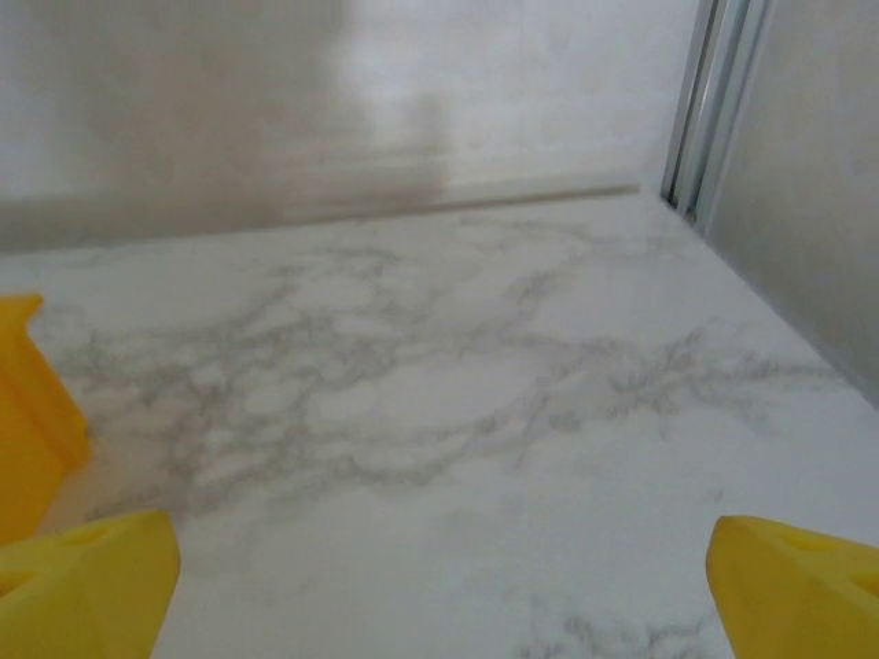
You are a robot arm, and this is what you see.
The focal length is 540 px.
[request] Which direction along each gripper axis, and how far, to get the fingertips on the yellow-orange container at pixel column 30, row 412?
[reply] left by 174 mm; down by 52 mm; forward by 119 mm
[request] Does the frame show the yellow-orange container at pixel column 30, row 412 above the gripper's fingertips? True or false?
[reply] true
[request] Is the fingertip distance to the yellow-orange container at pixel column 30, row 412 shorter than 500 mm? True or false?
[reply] true
